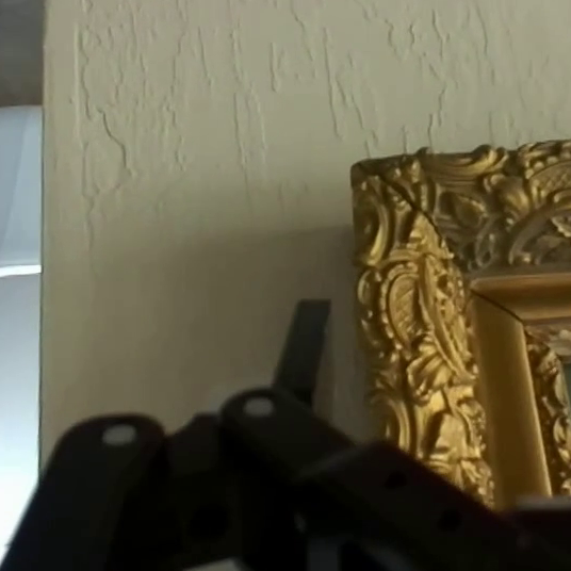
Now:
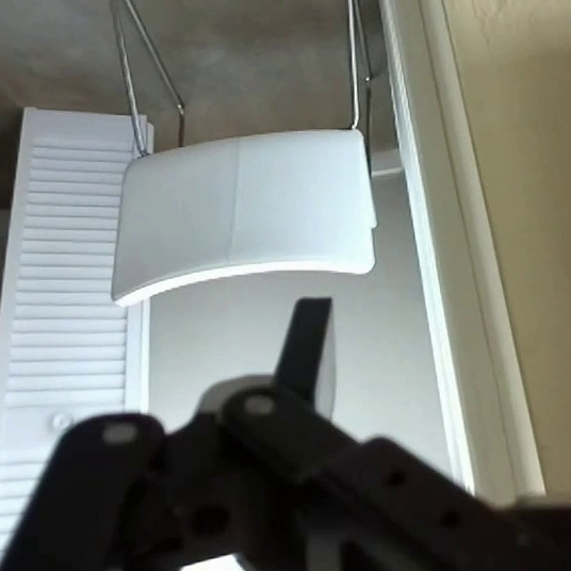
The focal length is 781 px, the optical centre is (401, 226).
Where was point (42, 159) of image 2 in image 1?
out of view
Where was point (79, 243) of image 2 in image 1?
out of view
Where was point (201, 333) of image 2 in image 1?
out of view
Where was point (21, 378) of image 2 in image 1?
out of view
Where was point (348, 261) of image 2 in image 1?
hidden
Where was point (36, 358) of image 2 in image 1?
out of view
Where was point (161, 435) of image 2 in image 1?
on the gripper
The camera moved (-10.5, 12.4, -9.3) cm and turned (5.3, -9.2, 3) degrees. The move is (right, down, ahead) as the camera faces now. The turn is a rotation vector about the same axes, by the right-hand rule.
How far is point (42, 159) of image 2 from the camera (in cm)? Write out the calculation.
In image 1: out of view, so can't triangulate
Depth by eye ≈ 201.1 cm
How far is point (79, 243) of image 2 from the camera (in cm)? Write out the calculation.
In image 1: out of view, so can't triangulate
Depth by eye ≈ 192.7 cm
